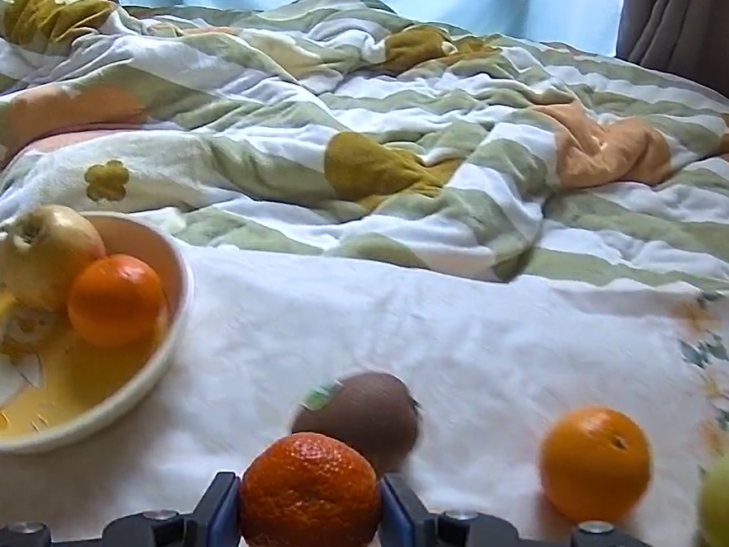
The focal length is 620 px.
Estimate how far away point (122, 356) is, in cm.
35.3
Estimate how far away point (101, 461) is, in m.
0.312
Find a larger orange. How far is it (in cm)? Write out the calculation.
Location: (309, 499)
Edges: (239, 504), (380, 504)
Apparent size = 380 - 239 = 141 px
Actual size ≈ 2.9 cm
Distance from the camera = focal length · actual size / apparent size = 620 · 2.9 / 141 = 12.8 cm
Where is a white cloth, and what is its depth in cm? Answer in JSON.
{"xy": [493, 361], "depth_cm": 34.3}
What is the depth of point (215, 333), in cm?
37.0
